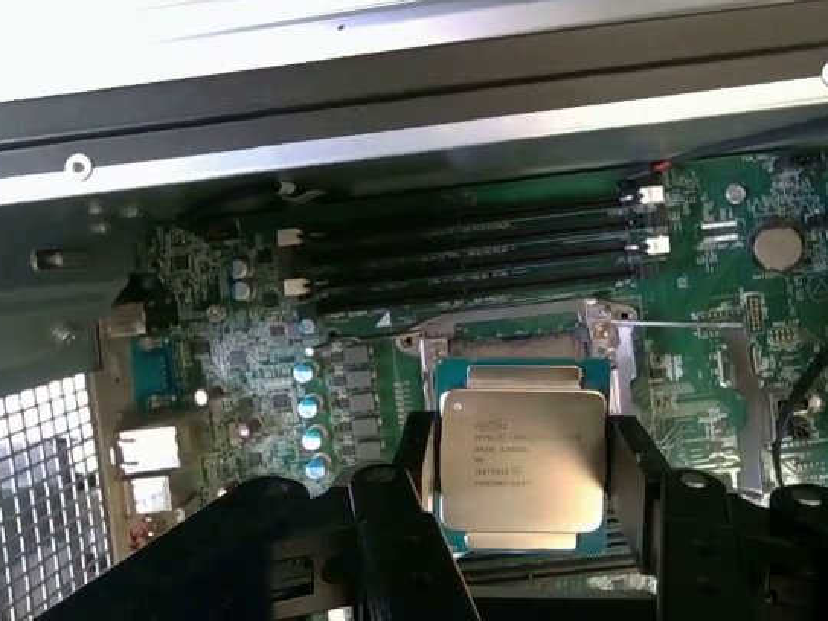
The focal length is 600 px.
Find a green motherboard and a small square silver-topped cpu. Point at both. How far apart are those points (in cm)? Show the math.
Green motherboard: at (313, 312), depth: about 26.0 cm
Small square silver-topped cpu: at (523, 452), depth: about 14.0 cm
Gap across the image: about 8.5 cm
Depth gap = 26.0 - 14.0 = 12.0 cm
Total distance = sqrt(gap across the image^2 + depth gap^2) = sqrt(8.5^2 + 12.0^2) = 14.7 cm
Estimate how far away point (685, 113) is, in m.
0.107
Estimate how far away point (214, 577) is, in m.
0.081
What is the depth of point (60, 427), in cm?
21.0
